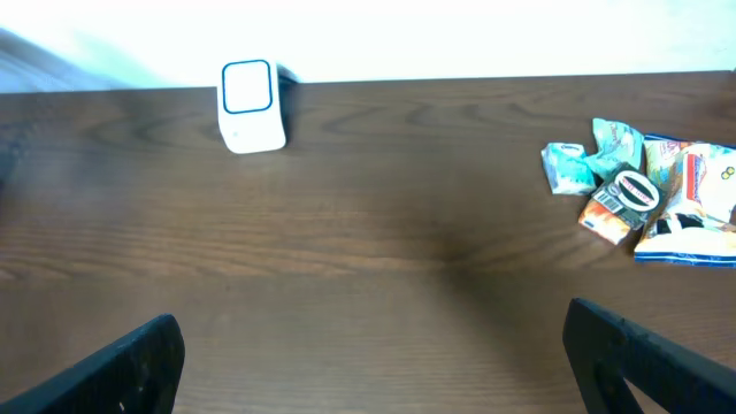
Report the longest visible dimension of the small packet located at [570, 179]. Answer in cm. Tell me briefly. close to 7.6 centimetres
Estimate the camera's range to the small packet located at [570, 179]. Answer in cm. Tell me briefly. Somewhere near 50.1 centimetres.
